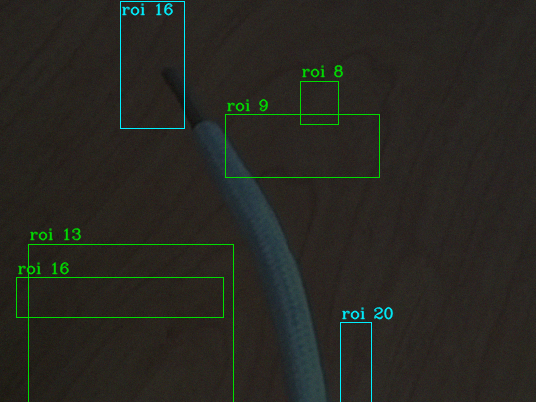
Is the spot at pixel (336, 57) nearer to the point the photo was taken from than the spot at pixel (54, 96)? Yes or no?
no

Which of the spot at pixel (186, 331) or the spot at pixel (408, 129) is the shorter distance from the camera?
the spot at pixel (186, 331)

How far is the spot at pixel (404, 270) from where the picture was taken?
23.1 centimetres

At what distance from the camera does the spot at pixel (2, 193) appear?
20.1 centimetres

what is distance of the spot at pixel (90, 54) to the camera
22.9 centimetres

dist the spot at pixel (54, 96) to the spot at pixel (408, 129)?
11.9 centimetres

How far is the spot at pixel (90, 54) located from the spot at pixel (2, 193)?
5.4 centimetres

